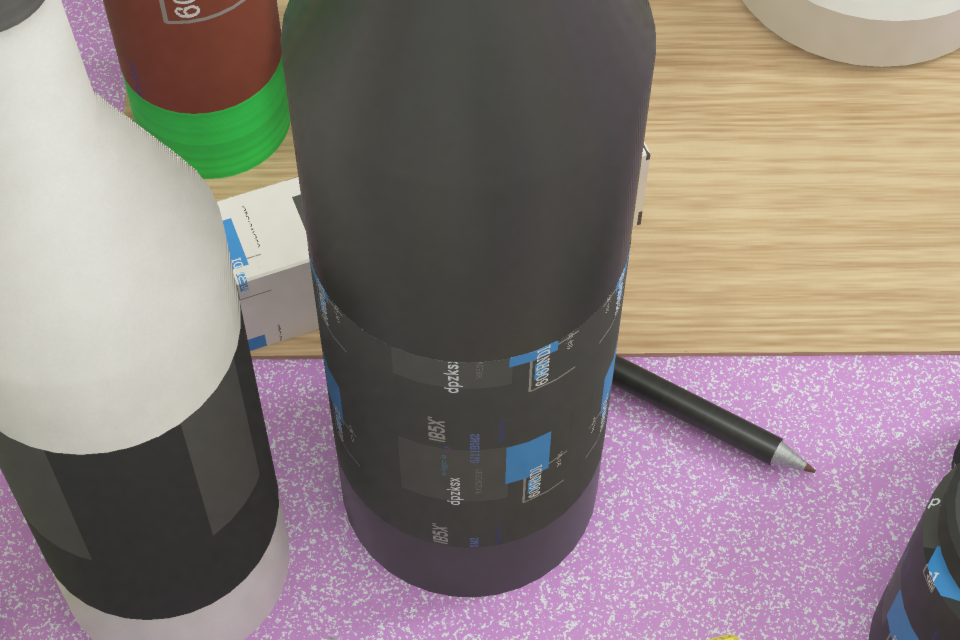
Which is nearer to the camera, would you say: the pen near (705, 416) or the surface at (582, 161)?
That's the surface at (582, 161).
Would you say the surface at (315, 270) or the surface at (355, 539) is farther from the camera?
Looks like the surface at (355, 539).
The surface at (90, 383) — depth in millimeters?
About 428mm.
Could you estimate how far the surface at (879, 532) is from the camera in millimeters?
611mm from the camera.
